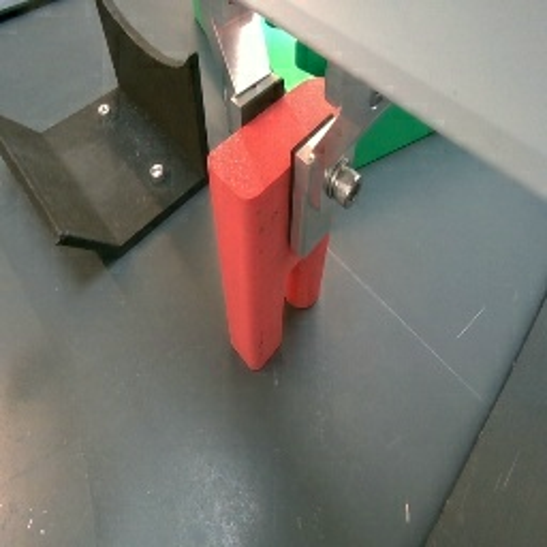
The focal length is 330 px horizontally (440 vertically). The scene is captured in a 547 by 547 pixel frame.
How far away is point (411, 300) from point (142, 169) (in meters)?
0.201

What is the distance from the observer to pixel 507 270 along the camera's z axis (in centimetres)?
22.4

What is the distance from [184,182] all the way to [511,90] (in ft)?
0.699

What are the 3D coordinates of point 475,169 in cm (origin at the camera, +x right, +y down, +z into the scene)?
(16.8, -6.3, 26.6)

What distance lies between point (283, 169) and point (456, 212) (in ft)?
0.598

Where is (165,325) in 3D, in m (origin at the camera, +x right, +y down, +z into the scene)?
(-0.061, 0.024, 0.200)

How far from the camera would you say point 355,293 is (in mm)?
213

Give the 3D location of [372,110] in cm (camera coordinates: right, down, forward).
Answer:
(3.3, -3.8, 10.3)

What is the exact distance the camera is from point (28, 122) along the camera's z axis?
10.93 inches

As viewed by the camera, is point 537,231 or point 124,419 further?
point 537,231

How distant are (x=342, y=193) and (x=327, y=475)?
109 mm

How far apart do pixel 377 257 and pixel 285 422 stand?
0.105 metres

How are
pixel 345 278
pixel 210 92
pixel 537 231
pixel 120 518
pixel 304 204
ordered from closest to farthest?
1. pixel 304 204
2. pixel 120 518
3. pixel 345 278
4. pixel 537 231
5. pixel 210 92

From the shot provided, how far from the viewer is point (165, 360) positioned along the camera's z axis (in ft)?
0.626

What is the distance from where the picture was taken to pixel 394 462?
6.68 inches

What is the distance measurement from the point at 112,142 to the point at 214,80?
10.6cm

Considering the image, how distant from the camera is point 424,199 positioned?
0.820 feet

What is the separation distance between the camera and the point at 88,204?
229 millimetres

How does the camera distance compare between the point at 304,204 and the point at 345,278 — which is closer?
the point at 304,204

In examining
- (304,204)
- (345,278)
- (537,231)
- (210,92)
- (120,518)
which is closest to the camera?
(304,204)

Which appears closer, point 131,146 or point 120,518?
point 120,518

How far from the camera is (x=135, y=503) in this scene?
0.159 metres

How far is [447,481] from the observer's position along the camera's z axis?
0.166 m
